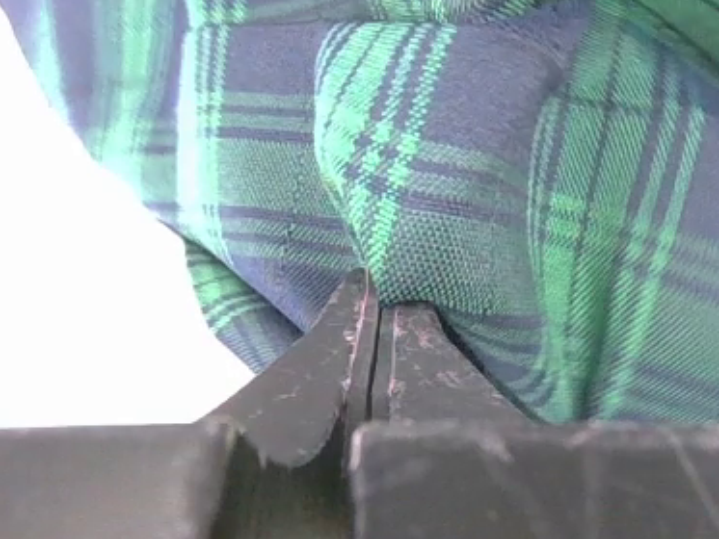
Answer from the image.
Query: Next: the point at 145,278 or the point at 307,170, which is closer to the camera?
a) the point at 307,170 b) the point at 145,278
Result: a
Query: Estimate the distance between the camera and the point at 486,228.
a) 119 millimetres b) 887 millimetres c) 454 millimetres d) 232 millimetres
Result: a
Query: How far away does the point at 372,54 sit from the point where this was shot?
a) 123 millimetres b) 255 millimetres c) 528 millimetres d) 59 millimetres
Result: a
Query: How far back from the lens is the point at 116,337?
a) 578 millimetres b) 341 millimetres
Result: b
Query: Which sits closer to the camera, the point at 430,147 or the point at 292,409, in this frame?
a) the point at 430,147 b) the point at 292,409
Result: b
